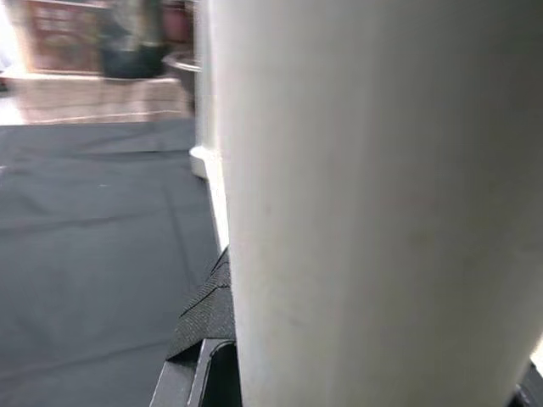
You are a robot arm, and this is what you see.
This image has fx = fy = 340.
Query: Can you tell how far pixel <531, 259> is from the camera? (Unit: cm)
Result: It's roughly 4.5 cm from the lens.
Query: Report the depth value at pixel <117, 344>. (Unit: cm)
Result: The camera is 26.4 cm from pixel <117, 344>.
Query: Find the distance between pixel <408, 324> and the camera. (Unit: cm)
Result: Maybe 4.8 cm.
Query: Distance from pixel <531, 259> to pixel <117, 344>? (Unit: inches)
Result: Approximately 11.3 in.
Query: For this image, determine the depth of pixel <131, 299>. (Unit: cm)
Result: Close to 30.1 cm.
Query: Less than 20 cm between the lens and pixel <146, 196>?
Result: no
